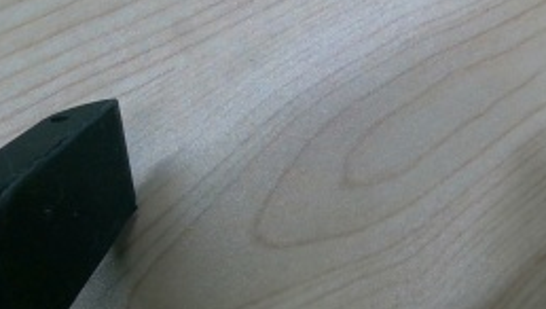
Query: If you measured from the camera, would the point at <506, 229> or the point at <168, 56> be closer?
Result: the point at <506, 229>
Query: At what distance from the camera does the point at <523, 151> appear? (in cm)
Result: 9.4 centimeters
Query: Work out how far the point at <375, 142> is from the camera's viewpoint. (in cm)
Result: 9.8 centimeters
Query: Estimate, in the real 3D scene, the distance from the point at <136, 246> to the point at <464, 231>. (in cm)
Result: 6.6 centimeters
